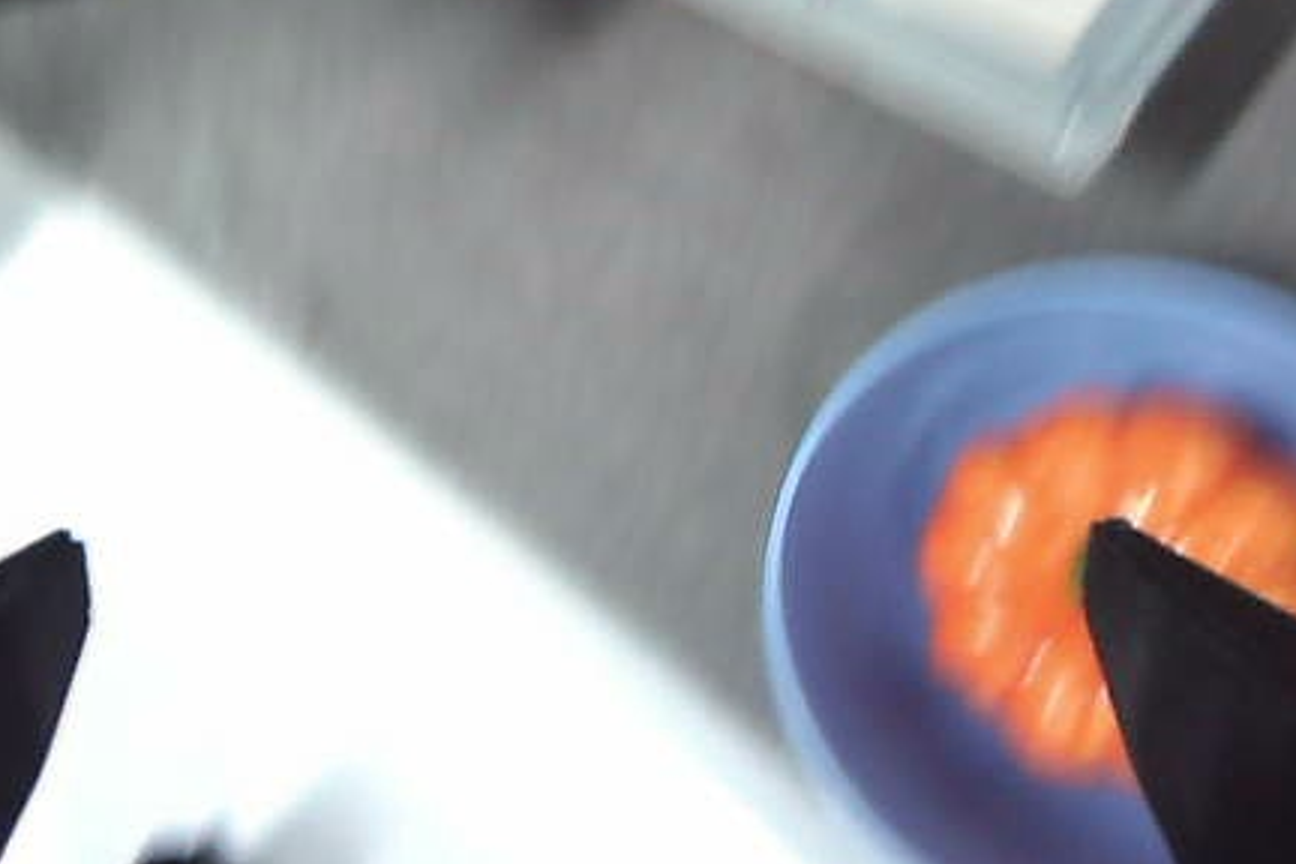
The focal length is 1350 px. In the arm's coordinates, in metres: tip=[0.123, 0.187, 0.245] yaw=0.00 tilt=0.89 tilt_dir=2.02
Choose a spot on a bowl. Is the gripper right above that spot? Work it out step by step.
Bowl: at (874, 730)
Where the gripper would land: (1009, 714)
Error right in the image ≈ -0.032 m
Error up in the image ≈ -0.001 m
Image right, in the arm's axes = (cos(yaw), sin(yaw)) = (cos(0.00), sin(0.00)) = (1.000, 0.000)
Image up, in the arm's axes = (-sin(yaw), cos(yaw)) = (0.000, 1.000)
Move = error right × image right + error up × image up = -0.032 × (1.000, 0.000) + (-0.001) × (0.000, 1.000) = (-0.032, -0.001) m
New position = tip + move = (0.123, 0.187) + (-0.032, -0.001) = (0.091, 0.186) m
Distance to move = √((-0.032)² + (-0.001)²) = 0.032 m
Lined up (within 0.02 m)? 0.032 ≥ 0.02, so no
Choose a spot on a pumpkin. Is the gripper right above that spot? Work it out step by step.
Pumpkin: at (1012, 583)
Where the gripper would land: (1009, 714)
Error right in the image ≈ 0.004 m
Error up in the image ≈ 0.025 m
Image right, in the arm's axes = (cos(yaw), sin(yaw)) = (cos(0.00), sin(0.00)) = (1.000, 0.000)
Image up, in the arm's axes = (-sin(yaw), cos(yaw)) = (0.000, 1.000)
Move = error right × image right + error up × image up = 0.004 × (1.000, 0.000) + 0.025 × (0.000, 1.000) = (0.004, 0.025) m
New position = tip + move = (0.123, 0.187) + (0.004, 0.025) = (0.127, 0.212) m
Distance to move = √(0.004² + 0.025²) = 0.025 m
Lined up (within 0.02 m)? 0.025 ≥ 0.02, so no
